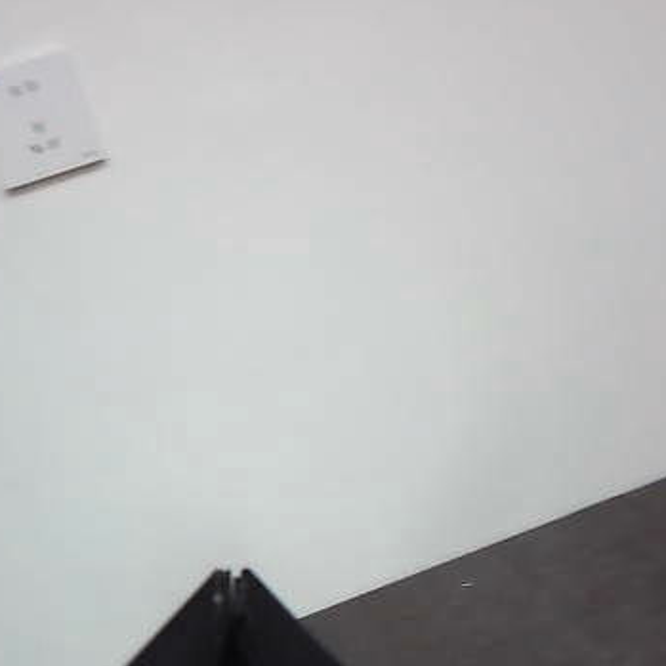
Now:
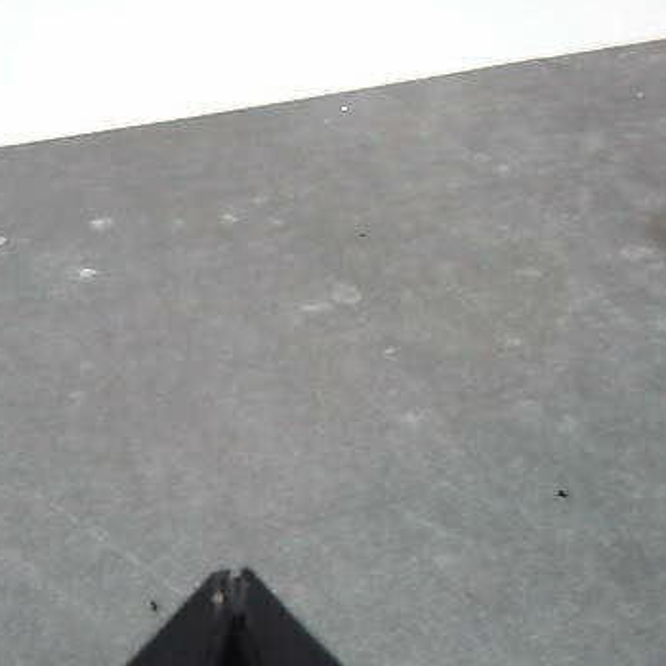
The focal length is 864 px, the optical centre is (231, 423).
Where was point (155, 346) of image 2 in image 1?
out of view
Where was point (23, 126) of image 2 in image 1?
hidden
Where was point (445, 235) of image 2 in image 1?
out of view
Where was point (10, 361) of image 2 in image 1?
out of view
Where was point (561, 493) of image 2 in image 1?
out of view
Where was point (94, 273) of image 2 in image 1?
out of view
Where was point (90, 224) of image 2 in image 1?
out of view
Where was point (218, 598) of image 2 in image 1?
on the gripper
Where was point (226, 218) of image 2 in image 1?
out of view
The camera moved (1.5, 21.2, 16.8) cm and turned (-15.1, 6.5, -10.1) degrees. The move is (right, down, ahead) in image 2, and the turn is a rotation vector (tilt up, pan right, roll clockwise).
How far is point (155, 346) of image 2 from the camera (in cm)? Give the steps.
Same point in image 1: out of view, so can't triangulate
Estimated depth ≈ 41.0 cm
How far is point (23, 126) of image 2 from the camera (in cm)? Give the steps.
Same point in image 1: hidden, so can't triangulate
Estimated depth ≈ 68.6 cm
